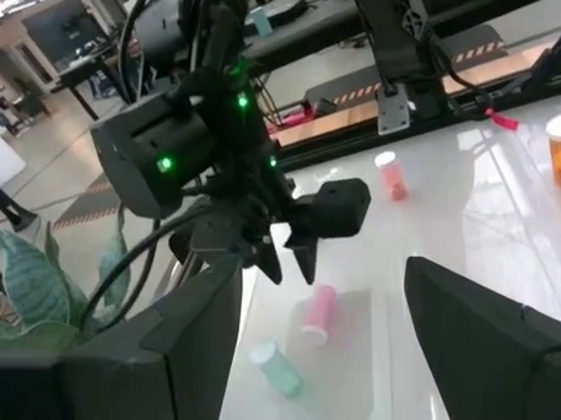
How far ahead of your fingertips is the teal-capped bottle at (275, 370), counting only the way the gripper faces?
17.8 centimeters.

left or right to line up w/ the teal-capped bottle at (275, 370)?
Left.

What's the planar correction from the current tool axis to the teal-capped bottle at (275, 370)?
Left by 2.3 centimeters, then down by 19.9 centimeters.

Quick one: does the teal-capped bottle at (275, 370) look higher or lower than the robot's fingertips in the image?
Lower.

